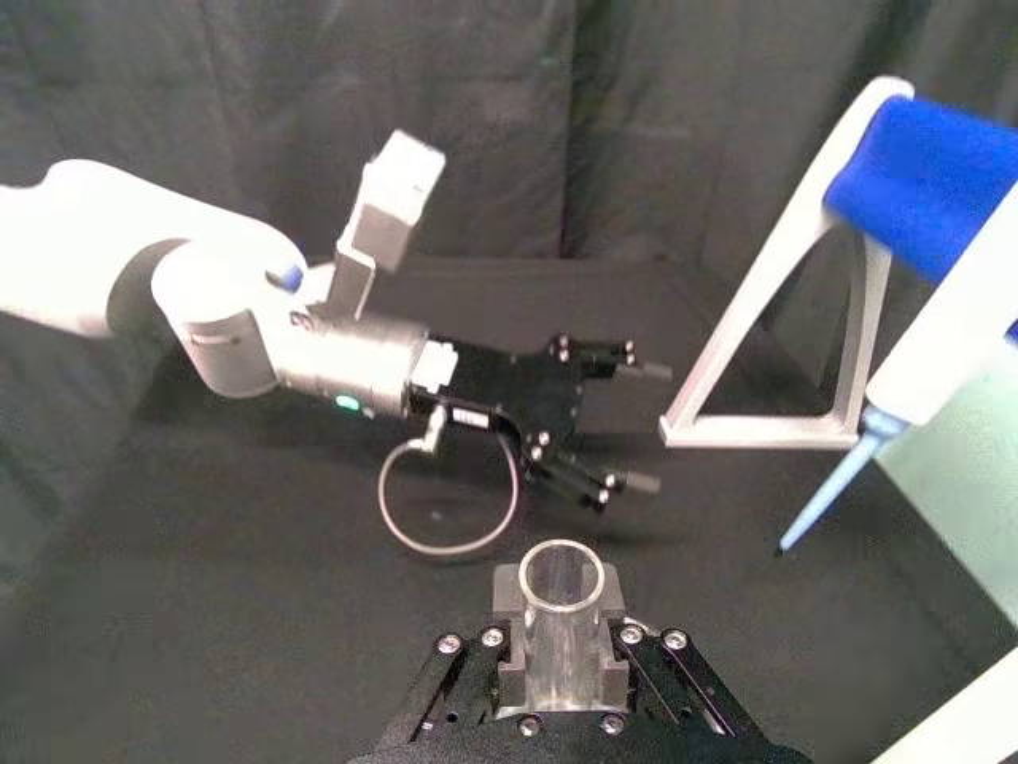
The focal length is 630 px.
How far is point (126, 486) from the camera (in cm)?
43.1
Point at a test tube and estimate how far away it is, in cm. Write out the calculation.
Location: (560, 572)
Endpoints: (524, 625), (598, 625)
Span in the image = 598 - 524 = 74 px
True span ~ 1.7 cm
Distance from the camera = focal length * true span / span in the image = 630 * 1.7 / 74 = 14.5 cm
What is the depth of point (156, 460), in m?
0.453
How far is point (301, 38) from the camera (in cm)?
63.6
